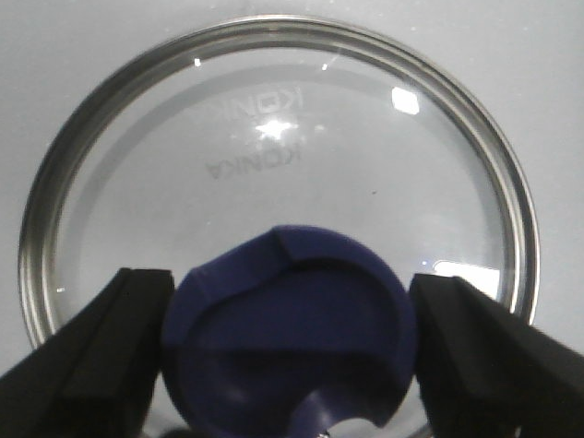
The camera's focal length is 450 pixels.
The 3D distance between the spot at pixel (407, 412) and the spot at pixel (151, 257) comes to 4.4 in.
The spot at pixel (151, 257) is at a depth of 6.5 in.
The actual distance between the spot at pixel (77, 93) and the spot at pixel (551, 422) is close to 6.5 in.
